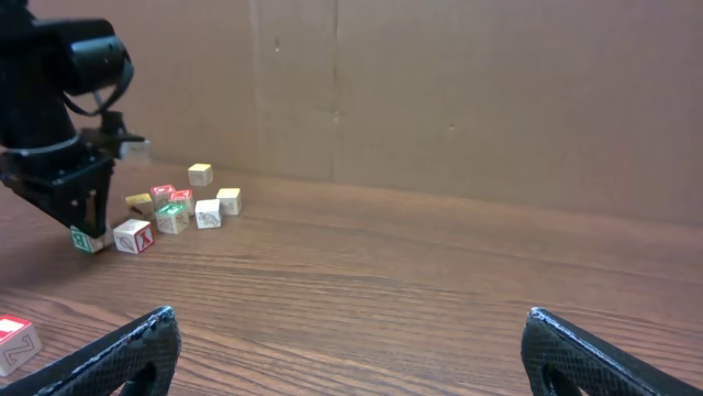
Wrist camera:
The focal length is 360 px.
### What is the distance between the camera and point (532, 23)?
Roughly 48.7 cm.

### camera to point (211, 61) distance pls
Its depth is about 61.8 cm.

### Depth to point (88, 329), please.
32.6 cm, roughly.

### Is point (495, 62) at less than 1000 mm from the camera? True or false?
true

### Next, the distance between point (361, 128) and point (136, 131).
Around 47.0 cm, point to point.

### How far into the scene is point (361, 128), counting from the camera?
About 60.1 cm from the camera.

